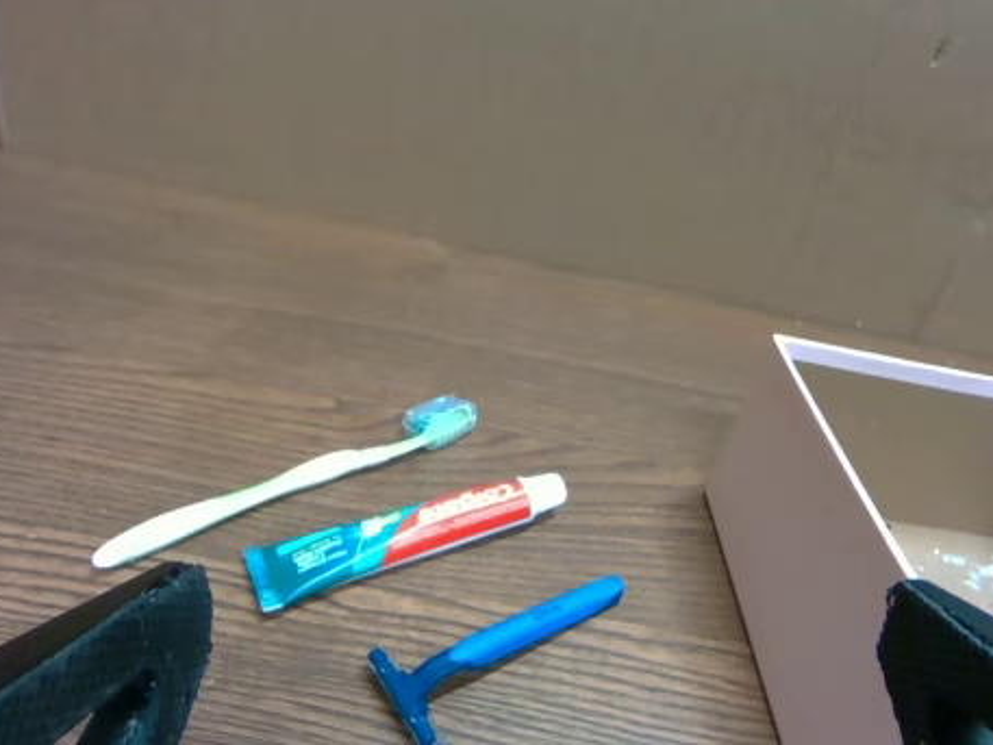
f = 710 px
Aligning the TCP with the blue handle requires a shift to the right.
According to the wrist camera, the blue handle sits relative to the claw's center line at 5.9 inches down.
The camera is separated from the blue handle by 11.5 inches.
